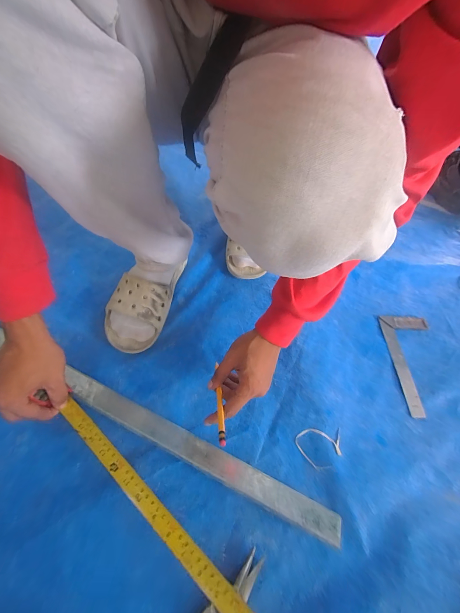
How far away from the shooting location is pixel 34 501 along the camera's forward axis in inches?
13.70

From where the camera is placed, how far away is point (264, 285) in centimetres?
57.9

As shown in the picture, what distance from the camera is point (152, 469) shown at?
0.377 meters

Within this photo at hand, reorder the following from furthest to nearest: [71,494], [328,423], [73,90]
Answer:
[328,423], [71,494], [73,90]

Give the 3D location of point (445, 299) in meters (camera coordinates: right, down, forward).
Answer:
(0.502, -0.017, 0.607)

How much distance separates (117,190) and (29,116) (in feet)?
0.316

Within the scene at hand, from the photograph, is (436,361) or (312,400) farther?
(436,361)

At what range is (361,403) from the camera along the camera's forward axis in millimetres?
455

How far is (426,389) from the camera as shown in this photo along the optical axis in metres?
0.476

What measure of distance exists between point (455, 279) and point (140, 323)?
74.0cm

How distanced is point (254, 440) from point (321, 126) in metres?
0.415

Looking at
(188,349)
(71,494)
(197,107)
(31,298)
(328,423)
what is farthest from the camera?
(188,349)

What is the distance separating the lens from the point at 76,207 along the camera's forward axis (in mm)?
254

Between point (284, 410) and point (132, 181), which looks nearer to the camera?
point (132, 181)

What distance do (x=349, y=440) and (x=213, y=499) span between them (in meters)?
0.224

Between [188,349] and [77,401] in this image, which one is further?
[188,349]

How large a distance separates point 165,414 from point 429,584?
15.90 inches

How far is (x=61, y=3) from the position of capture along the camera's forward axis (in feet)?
0.447

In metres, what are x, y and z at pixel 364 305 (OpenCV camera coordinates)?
(0.298, -0.002, 0.576)

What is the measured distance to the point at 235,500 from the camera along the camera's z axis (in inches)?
14.47

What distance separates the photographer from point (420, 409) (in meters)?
0.457

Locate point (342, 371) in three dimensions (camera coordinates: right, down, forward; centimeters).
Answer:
(20.5, 11.8, 47.4)

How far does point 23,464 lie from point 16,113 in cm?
43.6
